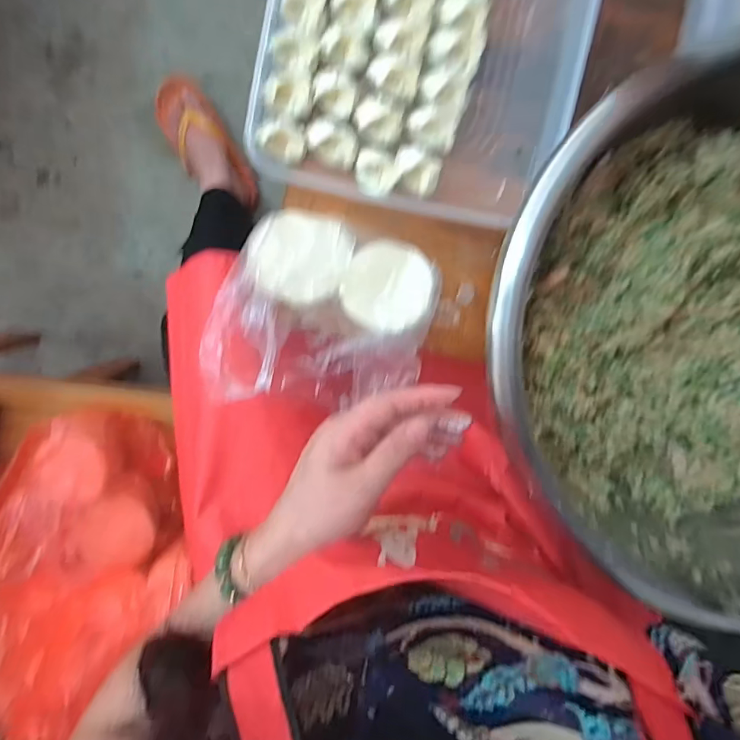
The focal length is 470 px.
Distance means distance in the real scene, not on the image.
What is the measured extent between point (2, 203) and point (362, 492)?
3.082ft

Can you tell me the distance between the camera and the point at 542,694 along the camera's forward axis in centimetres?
22.6

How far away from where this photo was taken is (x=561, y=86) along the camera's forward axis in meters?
0.381

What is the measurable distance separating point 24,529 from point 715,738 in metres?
0.485

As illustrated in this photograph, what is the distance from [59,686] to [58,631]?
1.97 inches

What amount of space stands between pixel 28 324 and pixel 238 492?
0.729m

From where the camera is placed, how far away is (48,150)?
795 mm

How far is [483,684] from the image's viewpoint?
234 mm

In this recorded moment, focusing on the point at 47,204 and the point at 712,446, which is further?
the point at 47,204

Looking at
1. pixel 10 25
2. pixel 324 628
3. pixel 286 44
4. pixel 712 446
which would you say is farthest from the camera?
pixel 10 25

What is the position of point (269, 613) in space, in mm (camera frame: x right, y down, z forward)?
(-51, 116, 237)

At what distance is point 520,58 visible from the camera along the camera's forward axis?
0.390 m

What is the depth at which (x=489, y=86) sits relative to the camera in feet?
1.294

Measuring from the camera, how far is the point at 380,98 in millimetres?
360

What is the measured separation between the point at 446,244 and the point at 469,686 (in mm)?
313

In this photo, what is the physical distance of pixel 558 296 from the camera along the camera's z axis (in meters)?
0.395

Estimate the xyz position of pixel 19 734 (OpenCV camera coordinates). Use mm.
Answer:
(-319, 326, 428)

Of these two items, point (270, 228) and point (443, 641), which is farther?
point (270, 228)

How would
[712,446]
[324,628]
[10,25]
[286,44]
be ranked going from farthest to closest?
1. [10,25]
2. [712,446]
3. [286,44]
4. [324,628]

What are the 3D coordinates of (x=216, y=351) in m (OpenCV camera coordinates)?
(-0.115, -0.015, 0.334)

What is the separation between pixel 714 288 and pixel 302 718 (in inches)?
16.46

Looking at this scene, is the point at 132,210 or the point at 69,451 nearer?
the point at 69,451

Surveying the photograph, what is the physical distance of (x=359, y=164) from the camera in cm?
37.2
